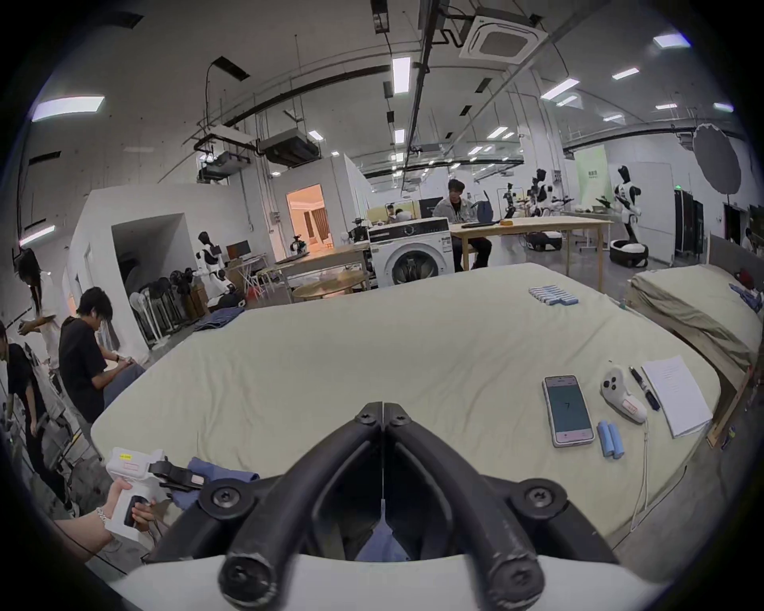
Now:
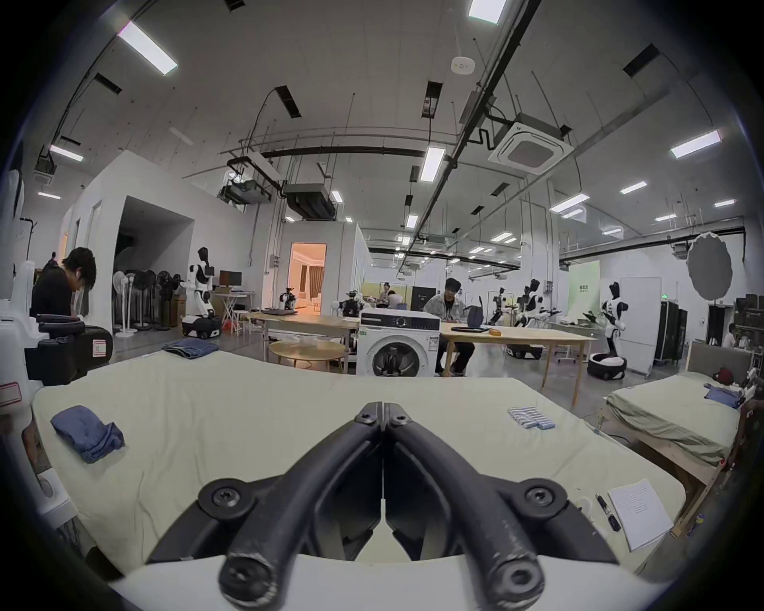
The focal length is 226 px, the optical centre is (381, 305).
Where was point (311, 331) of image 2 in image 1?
[328, 265]
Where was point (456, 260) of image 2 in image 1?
[457, 165]
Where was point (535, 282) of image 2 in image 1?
[541, 171]
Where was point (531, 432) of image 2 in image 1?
[554, 308]
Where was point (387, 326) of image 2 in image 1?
[397, 238]
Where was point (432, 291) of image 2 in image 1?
[439, 200]
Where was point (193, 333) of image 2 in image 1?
[220, 309]
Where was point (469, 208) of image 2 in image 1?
[456, 110]
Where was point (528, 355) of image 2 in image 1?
[548, 246]
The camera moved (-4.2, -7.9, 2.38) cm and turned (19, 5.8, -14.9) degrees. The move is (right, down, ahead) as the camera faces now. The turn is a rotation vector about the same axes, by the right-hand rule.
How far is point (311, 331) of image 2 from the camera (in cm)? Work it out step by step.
Same point in image 1: (328, 265)
Lens distortion: small
Corrected for the turn = (328, 265) rotated by (-19, -5.8, 14.9) degrees = (307, 324)
Disparity in y = 324 - 331 = -7 px, too small to triangulate
Depth by eye ≈ 171.0 cm
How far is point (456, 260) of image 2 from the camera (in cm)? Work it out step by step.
Same point in image 1: (457, 165)
Lens distortion: too large to triangulate
Depth by eye ≈ 827.9 cm
